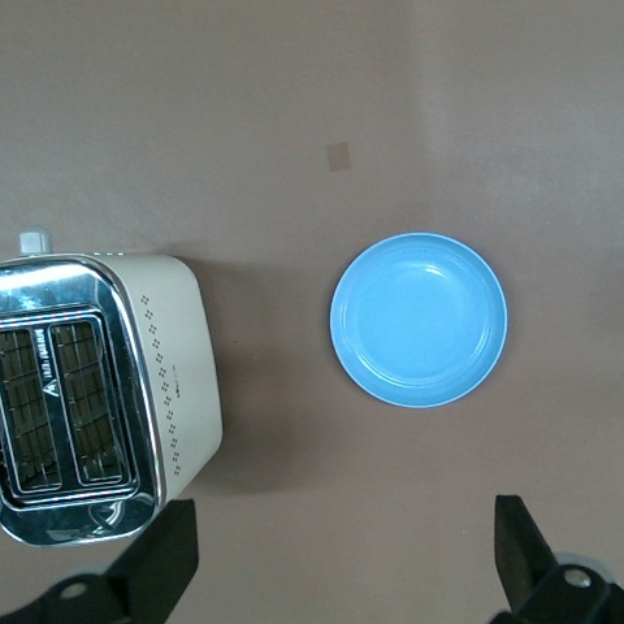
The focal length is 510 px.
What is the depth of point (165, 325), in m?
0.466
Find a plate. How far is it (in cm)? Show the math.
Pixel: (419, 306)
Edge pixels: (330, 320), (506, 320)
Apparent span = 506 − 330 = 176 px
True span ≈ 19.9 cm
Depth = focal length × true span / apparent span = 510 × 19.9 / 176 = 57.7 cm
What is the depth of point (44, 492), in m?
0.424
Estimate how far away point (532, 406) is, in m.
0.602
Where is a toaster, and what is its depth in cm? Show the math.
Pixel: (89, 384)
Edge pixels: (67, 253), (114, 537)
Apparent span = √((114 − 67)² + (537 − 253)²) = 288 px
True span ≈ 24.4 cm
Depth = focal length × true span / apparent span = 510 × 24.4 / 288 = 43.2 cm
